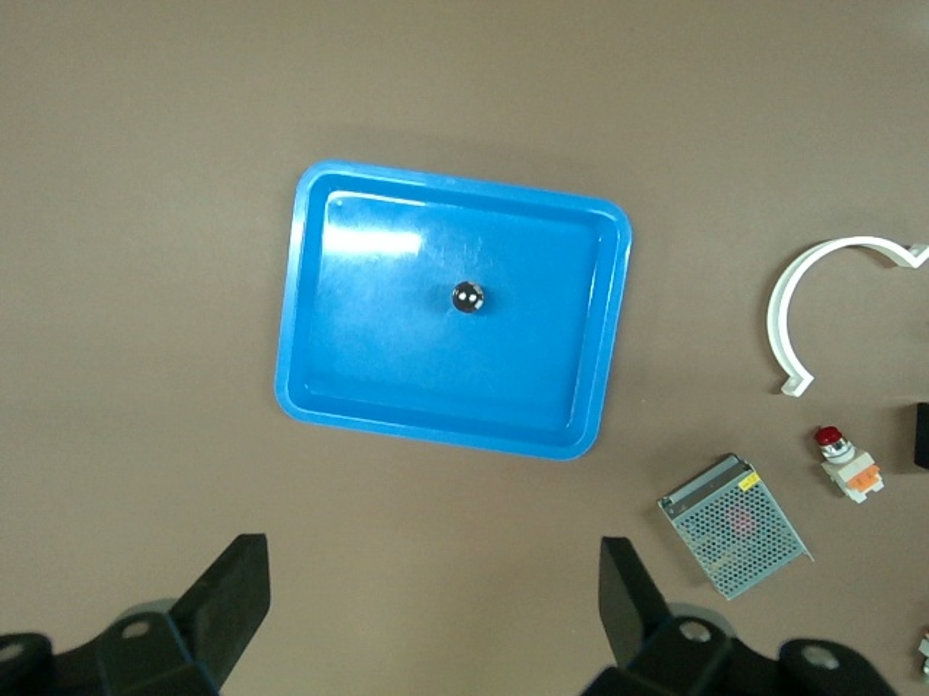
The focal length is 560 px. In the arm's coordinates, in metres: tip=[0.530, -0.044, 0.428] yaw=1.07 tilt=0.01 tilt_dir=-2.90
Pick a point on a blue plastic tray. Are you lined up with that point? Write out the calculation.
Blue plastic tray: pixel (379, 355)
Going straight down, the gripper lands at: (462, 380)
Error right in the picture ≈ -0.087 m
Error up in the picture ≈ 0.026 m
Picture right, in the arm's axes = (cos(yaw), sin(yaw)) = (cos(1.07), sin(1.07)) = (0.480, 0.877)
Picture up, in the arm's axes = (-sin(yaw), cos(yaw)) = (-0.877, 0.480)
Move = error right · picture right + error up · picture up = -0.087 · (0.480, 0.877) + 0.026 · (-0.877, 0.480) = (-0.065, -0.064) m
New position = tip + move = (0.530, -0.044) + (-0.065, -0.064) = (0.465, -0.108) m
Distance to move = √((-0.065)² + (-0.064)²) = 0.091 m
Lined up (within 0.02 m)? 0.091 ≥ 0.02, so no
